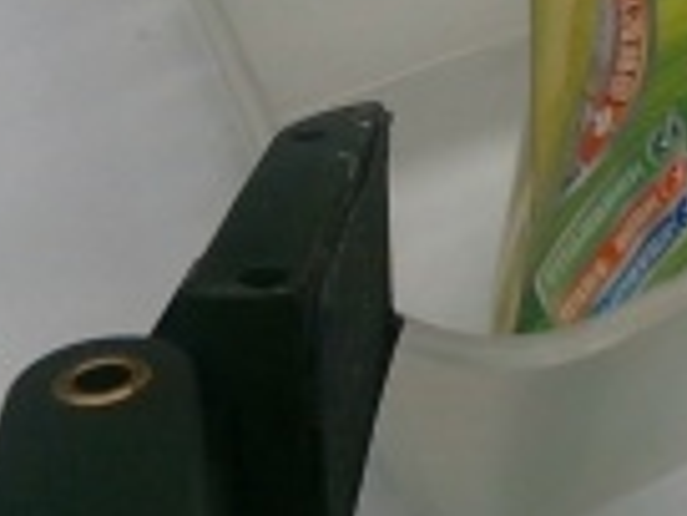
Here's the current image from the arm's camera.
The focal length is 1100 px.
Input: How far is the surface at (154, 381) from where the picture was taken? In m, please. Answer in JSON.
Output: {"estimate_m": 0.072}
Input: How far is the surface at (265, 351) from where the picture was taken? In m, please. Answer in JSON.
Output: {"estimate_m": 0.076}
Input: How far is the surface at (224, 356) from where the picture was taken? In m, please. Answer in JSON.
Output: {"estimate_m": 0.077}
